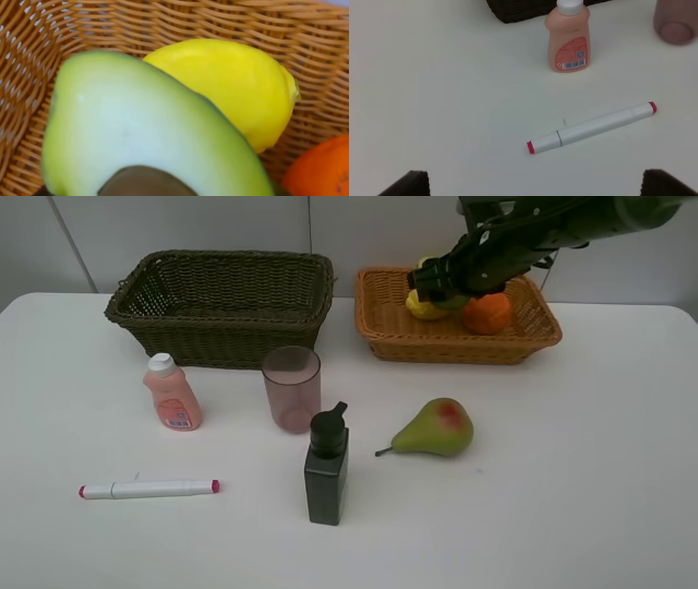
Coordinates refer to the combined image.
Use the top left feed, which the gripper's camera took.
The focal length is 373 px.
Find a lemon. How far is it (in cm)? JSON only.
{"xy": [231, 89], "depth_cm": 15.9}
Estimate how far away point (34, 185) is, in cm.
20.6
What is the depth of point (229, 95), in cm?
15.8
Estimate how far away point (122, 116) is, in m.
0.089
